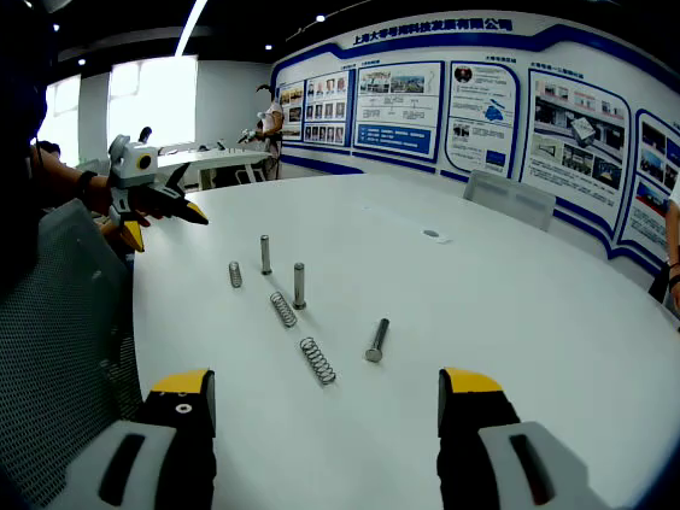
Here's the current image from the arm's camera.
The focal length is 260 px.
Q1. How far does the camera sit from point (169, 130)? Tell me briefly.
A1. 3.23 m from the camera.

Q2. Camera distance of point (346, 136)? Tell me briefly.
A2. About 2.97 m.

Q3. Could you check which is nearer to the camera, point (456, 60) or point (153, 233)? Tell me briefly.
A3. That's point (153, 233).

Q4. Point (255, 461) — depth? Tell me briefly.
A4. That's 0.13 m.

Q5. What's the camera depth reading for point (338, 39)? Tell me briefly.
A5. 2.50 m from the camera.

Q6. Quick one: depth of point (444, 328)? Tell me briefly.
A6. Its depth is about 0.29 m.

